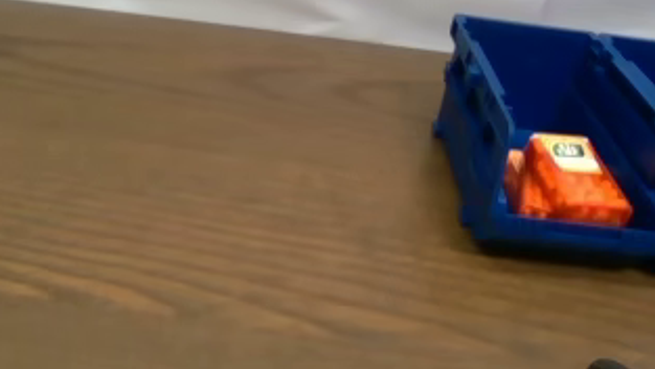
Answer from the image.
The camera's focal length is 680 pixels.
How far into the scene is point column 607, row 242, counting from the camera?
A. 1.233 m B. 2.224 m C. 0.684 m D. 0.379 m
D
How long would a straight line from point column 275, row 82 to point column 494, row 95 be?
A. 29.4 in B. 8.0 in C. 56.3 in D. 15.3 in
B
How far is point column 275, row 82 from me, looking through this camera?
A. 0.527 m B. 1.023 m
A
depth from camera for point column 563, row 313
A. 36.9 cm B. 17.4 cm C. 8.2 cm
A
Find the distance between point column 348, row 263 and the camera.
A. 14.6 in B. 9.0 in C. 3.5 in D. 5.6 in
A
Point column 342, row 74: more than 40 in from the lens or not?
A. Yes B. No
B
